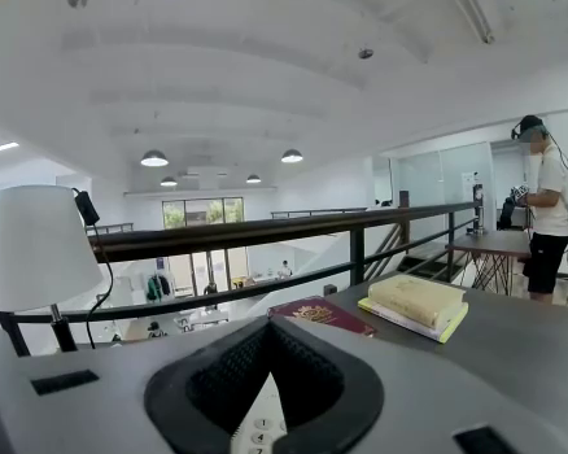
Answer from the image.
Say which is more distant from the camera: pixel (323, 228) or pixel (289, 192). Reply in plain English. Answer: Comparing how far pixel (323, 228) and pixel (289, 192) are from the camera, the farther is pixel (289, 192).
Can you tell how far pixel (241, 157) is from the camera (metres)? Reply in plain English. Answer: The camera sees pixel (241, 157) at a depth of 6.29 metres.
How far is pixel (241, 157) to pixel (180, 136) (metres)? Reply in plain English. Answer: distance from pixel (241, 157) to pixel (180, 136) is roughly 2.19 metres
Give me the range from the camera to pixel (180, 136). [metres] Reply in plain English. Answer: The depth of pixel (180, 136) is 4.57 metres.
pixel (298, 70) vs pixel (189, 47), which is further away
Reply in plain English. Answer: Measured from the camera, the farther of pixel (298, 70) and pixel (189, 47) is pixel (298, 70).
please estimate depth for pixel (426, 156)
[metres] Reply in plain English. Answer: The camera is separated from pixel (426, 156) by 4.27 metres.
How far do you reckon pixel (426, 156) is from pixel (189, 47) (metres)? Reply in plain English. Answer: Going straight from pixel (426, 156) to pixel (189, 47) covers 5.56 metres.
